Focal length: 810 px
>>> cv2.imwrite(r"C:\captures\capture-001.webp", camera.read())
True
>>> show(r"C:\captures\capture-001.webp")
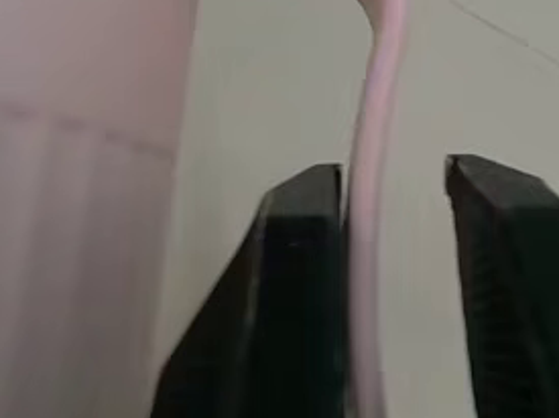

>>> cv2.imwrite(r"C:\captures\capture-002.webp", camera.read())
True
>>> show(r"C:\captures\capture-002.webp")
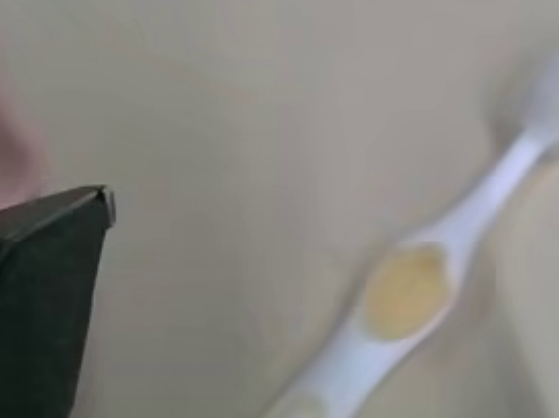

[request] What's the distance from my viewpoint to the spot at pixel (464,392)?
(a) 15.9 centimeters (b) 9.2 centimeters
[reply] a
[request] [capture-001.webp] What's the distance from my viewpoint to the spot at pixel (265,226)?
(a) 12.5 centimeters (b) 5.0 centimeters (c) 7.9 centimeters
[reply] c
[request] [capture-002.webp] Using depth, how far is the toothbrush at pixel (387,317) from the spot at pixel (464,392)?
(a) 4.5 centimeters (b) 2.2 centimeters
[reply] b
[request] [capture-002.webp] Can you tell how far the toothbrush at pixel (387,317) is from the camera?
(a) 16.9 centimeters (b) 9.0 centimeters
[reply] a
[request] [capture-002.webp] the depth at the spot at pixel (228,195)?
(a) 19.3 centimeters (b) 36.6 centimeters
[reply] a
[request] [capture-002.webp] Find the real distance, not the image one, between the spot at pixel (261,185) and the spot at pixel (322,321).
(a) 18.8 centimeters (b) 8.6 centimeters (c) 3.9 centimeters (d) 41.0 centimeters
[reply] c
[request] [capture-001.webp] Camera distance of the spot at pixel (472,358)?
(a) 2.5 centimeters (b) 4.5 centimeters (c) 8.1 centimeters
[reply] c
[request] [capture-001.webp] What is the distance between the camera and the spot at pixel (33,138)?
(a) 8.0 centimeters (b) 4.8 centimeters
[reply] a
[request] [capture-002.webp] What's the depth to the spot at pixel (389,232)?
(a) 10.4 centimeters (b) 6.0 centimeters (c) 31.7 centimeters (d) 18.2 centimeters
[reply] d
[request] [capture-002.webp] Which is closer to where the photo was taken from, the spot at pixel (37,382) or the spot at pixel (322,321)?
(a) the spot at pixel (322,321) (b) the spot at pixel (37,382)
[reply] b
